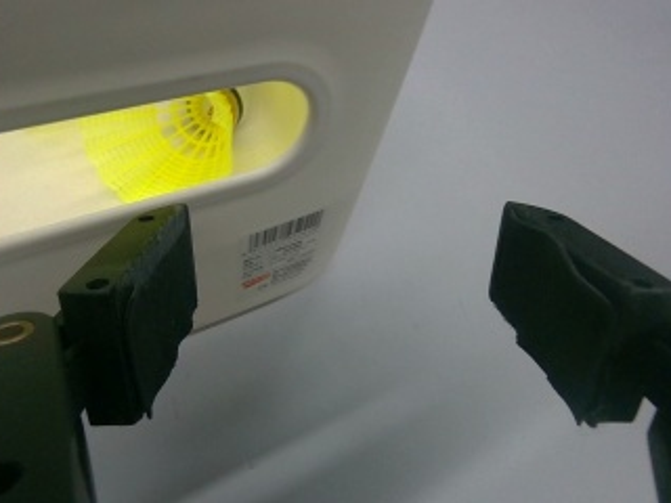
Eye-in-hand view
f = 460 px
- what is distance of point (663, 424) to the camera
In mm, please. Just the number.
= 69
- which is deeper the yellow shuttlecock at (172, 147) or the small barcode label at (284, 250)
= yellow shuttlecock
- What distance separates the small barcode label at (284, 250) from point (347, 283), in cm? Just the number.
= 5.2
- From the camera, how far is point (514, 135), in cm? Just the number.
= 28.8
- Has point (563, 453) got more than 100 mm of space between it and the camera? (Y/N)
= Y
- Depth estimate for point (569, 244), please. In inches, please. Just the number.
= 3.4
